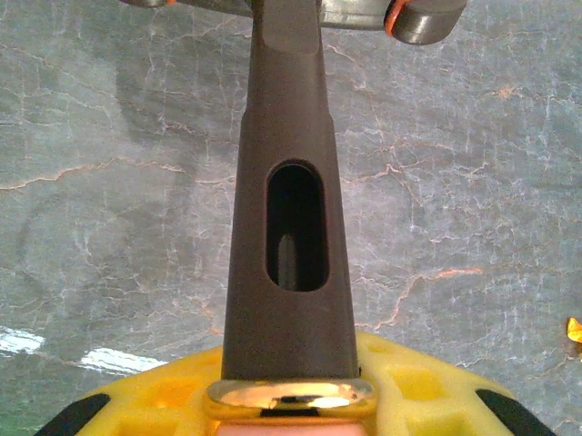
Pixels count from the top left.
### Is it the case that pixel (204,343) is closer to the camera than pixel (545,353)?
Yes

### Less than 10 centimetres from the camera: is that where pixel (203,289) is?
No

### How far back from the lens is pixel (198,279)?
About 23 centimetres

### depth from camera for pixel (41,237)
About 20 centimetres

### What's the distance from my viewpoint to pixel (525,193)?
About 34 centimetres

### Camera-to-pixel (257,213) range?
About 7 centimetres

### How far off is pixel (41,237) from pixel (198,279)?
About 9 centimetres

